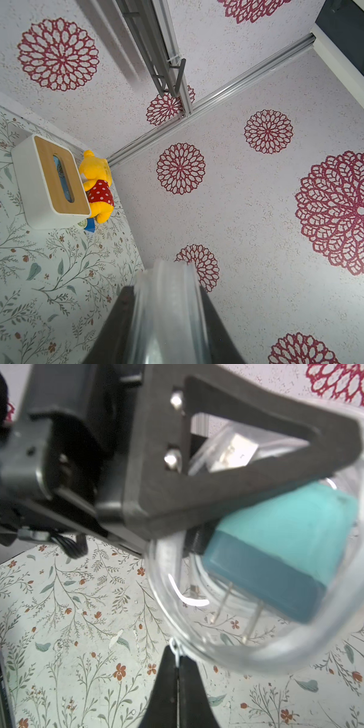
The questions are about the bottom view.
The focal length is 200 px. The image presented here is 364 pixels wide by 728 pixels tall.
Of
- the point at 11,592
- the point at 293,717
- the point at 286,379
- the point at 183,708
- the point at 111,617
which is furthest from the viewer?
the point at 286,379

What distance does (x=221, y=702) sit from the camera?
266mm

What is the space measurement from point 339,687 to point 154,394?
14.45 inches

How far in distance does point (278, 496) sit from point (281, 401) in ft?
0.102

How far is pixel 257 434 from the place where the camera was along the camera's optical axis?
0.275 ft

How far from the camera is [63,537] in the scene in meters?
0.104

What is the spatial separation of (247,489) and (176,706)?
68 millimetres

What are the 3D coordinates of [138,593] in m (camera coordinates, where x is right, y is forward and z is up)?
(-0.080, 0.375, -0.081)

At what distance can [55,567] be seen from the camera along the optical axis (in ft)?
1.391

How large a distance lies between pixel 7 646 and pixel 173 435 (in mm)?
428

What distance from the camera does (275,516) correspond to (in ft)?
0.235

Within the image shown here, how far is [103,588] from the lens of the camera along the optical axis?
0.386 meters

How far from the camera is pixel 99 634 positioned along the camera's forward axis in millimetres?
331

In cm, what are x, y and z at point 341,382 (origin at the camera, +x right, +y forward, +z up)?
(32.4, 41.2, 31.0)

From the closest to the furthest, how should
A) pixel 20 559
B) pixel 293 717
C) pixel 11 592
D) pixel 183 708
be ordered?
pixel 183 708, pixel 293 717, pixel 11 592, pixel 20 559

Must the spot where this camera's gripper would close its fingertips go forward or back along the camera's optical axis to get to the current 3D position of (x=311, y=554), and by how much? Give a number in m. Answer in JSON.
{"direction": "back", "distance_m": 0.027}

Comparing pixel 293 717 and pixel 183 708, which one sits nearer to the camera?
pixel 183 708

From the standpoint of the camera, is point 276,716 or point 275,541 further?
point 276,716

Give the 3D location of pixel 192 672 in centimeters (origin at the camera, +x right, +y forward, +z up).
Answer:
(0.4, 7.6, -4.3)

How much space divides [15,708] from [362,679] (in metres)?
0.465

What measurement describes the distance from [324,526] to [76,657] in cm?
36.0

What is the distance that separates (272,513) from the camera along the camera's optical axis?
72 millimetres

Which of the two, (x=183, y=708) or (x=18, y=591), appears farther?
(x=18, y=591)

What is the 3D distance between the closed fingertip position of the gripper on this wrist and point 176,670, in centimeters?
1.9

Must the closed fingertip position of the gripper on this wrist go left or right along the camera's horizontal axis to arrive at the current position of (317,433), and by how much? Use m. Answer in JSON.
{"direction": "right", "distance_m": 0.047}

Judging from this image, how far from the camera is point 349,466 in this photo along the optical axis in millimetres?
68

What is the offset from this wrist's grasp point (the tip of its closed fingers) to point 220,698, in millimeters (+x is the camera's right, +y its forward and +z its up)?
(52, 174, -136)
